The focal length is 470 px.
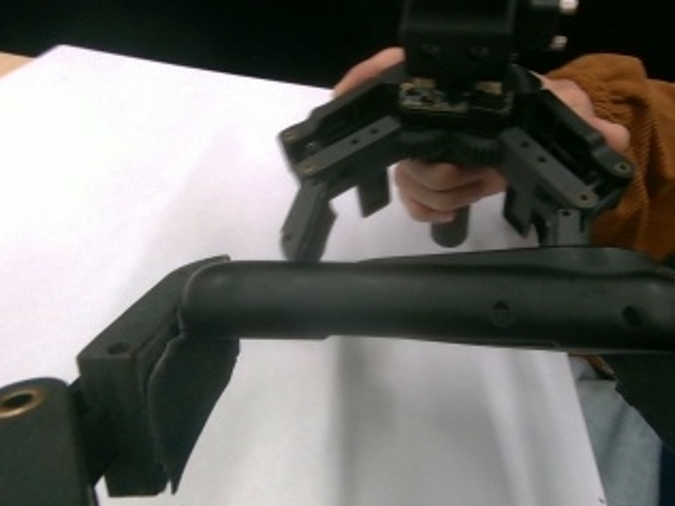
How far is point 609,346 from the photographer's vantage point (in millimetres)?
66

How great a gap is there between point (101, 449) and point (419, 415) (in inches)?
7.63

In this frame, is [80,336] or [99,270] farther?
[99,270]

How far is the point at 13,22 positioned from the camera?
1116mm

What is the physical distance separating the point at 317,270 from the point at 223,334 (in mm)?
19

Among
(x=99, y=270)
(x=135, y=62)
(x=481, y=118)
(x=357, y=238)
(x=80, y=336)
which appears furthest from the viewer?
(x=135, y=62)

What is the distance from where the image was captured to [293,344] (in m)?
0.26

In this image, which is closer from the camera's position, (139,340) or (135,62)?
(139,340)

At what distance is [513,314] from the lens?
67 millimetres

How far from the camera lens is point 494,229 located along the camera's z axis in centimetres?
36.5

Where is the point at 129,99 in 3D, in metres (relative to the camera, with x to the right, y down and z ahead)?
(-0.196, -0.146, 0.453)

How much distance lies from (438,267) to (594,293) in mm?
23

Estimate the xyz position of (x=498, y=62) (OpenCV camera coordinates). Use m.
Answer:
(0.064, -0.075, 0.178)

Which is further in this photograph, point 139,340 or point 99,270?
point 99,270

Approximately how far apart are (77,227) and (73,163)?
0.08 metres

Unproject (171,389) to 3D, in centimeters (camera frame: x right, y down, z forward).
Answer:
(-2.6, 2.2, 7.6)

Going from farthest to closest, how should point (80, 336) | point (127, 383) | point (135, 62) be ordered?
point (135, 62), point (80, 336), point (127, 383)

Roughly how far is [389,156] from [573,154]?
76mm

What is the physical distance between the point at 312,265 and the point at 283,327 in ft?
0.04

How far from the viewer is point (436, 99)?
0.646 ft

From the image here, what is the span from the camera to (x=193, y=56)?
1.03 metres

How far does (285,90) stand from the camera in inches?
19.81

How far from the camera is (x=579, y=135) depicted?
0.581 ft
